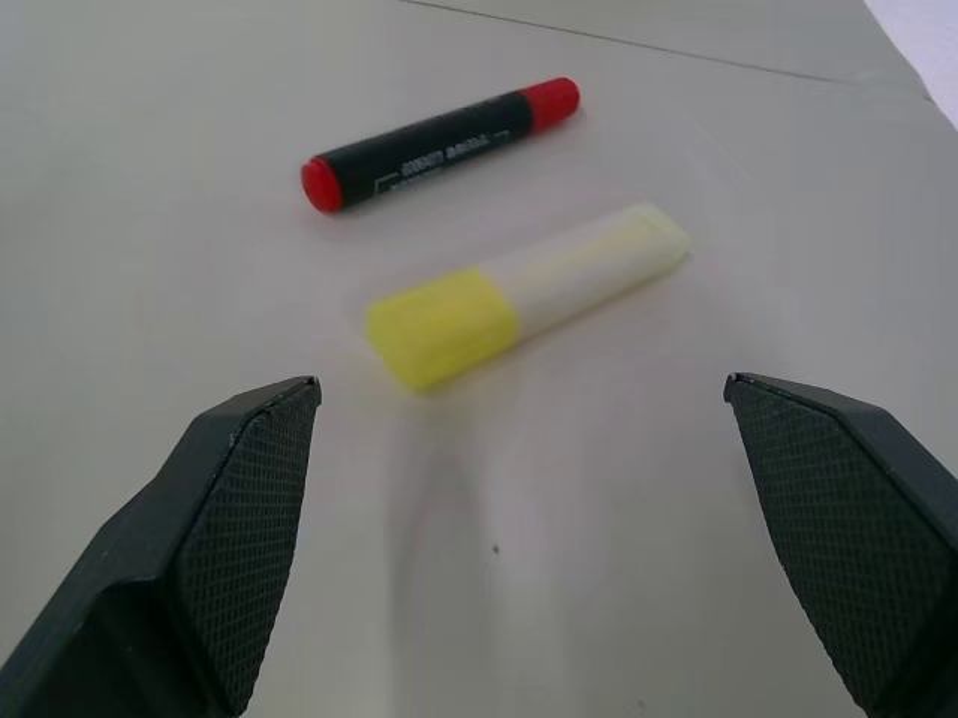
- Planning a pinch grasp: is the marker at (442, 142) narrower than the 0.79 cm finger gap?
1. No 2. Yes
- 1
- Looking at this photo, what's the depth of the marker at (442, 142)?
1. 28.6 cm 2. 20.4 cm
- 2
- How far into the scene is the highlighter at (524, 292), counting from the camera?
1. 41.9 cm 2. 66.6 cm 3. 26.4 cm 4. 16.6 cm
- 4
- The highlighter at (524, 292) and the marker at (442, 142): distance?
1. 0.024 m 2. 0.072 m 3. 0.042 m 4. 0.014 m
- 2
